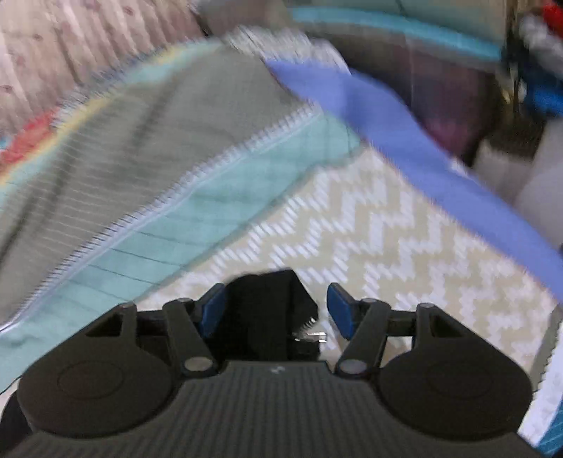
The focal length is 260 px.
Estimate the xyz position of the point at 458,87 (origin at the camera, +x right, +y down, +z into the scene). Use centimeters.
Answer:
(22.9, -17.6, 23.7)

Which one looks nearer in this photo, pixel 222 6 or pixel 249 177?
pixel 249 177

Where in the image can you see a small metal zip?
[310, 336]

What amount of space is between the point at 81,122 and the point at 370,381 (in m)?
0.505

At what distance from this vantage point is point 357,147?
0.295 metres

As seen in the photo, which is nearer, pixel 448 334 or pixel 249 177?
pixel 448 334

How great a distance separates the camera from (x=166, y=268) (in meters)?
0.251

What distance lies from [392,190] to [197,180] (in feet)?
0.713

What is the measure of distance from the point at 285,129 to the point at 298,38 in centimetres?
20.7

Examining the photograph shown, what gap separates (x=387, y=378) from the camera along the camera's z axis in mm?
49

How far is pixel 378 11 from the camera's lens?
23.9 cm

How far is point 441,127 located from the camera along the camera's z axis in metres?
0.291

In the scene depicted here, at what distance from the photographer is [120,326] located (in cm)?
7.6

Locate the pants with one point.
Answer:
(264,305)

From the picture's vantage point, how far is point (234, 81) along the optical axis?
0.334 metres

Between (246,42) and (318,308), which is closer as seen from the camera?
(318,308)

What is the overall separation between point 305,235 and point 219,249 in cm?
8.3

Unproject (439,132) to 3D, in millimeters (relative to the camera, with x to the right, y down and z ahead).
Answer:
(225, -132, 297)

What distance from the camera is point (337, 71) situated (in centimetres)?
32.0
